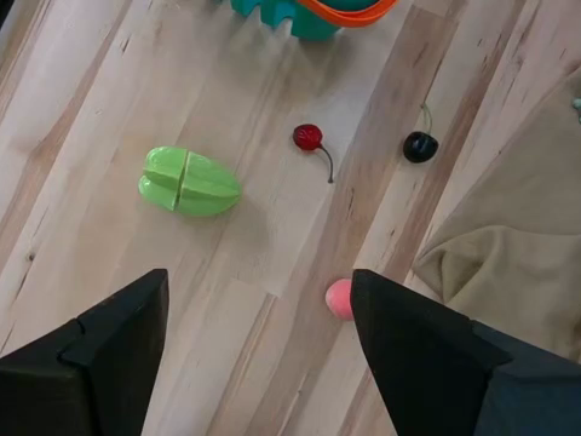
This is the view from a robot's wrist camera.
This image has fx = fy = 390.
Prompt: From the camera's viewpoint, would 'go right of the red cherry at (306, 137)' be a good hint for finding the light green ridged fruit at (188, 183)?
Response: no

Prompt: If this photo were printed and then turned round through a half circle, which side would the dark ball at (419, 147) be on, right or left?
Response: left

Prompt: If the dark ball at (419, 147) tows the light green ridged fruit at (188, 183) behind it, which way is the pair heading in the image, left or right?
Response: right

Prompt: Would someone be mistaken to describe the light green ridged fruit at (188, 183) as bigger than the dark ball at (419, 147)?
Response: no

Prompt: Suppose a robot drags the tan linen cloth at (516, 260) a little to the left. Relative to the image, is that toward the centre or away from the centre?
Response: toward the centre

